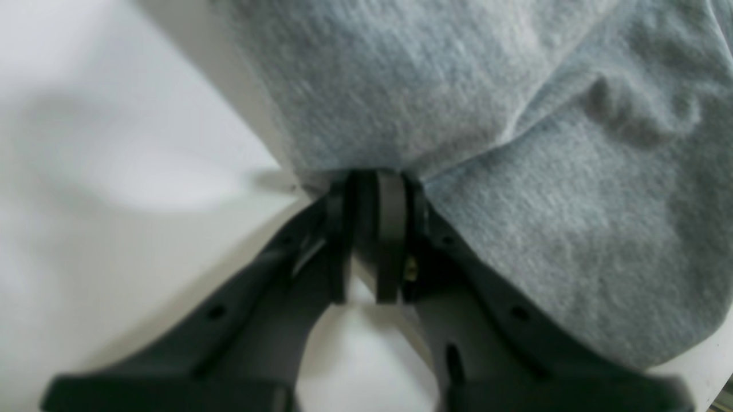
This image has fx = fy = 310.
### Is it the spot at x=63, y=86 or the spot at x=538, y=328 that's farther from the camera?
When the spot at x=63, y=86 and the spot at x=538, y=328 are compared by camera distance, the farther is the spot at x=63, y=86.

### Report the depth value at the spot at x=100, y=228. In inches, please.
Relative to the camera, the spot at x=100, y=228 sits at a depth of 4.0 in.

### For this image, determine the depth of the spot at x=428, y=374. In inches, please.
The image puts the spot at x=428, y=374 at a depth of 4.8 in.

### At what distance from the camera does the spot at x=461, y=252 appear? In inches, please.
Relative to the camera, the spot at x=461, y=252 sits at a depth of 3.1 in.

